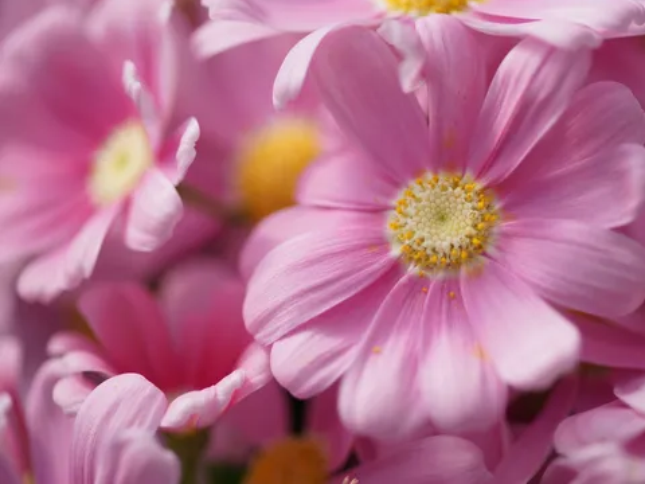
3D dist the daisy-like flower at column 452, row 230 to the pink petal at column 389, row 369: 2.1 centimetres.
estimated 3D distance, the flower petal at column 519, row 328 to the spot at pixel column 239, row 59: 7.4 centimetres.
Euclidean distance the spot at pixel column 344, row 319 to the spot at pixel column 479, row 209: 1.9 centimetres.
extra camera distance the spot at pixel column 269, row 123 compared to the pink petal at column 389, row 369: 6.6 centimetres.
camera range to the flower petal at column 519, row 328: 16.4 centimetres.
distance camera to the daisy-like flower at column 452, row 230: 17.8 centimetres.
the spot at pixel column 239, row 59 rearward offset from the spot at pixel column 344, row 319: 5.3 centimetres.
